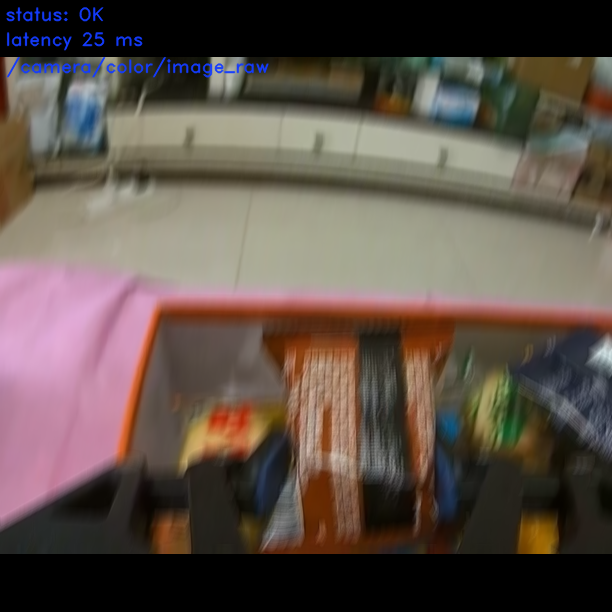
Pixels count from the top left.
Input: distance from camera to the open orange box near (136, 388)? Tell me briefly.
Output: Roughly 15.9 cm.
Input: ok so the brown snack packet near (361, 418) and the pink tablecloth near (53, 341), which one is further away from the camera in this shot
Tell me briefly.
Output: The pink tablecloth, it's more distant.
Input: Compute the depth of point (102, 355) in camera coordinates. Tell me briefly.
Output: I'd say 29.6 cm.
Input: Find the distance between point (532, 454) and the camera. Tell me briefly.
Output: Depth: 16.1 cm.
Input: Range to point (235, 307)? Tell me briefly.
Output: 19.7 cm.
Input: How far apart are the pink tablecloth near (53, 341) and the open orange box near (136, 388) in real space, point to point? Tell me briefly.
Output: I'd say 19.4 cm.
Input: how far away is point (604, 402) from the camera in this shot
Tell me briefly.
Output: Estimated at 14.8 cm.
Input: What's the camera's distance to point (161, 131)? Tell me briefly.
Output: The camera is 124.0 cm from point (161, 131).
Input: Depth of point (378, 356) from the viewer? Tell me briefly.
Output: That's 14.0 cm.
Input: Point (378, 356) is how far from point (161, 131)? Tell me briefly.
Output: Approximately 131.8 cm.
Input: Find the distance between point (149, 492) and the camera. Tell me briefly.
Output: I'd say 8.8 cm.
